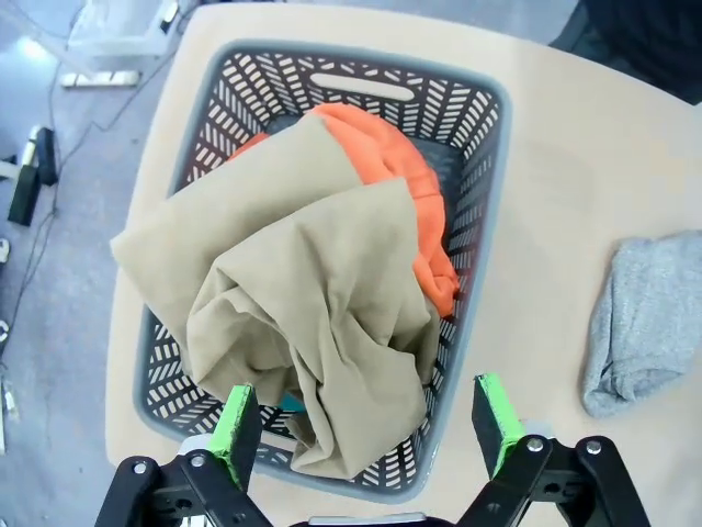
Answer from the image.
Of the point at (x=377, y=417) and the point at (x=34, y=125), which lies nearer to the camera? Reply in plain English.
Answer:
The point at (x=377, y=417).
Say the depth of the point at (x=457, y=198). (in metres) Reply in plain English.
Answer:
About 0.35m from the camera.
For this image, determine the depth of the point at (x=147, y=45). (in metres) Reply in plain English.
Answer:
Its depth is about 1.28m.
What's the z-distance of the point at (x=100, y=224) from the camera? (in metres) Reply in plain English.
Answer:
1.34m, roughly.
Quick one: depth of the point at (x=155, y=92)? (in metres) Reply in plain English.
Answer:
The depth is 1.35m.
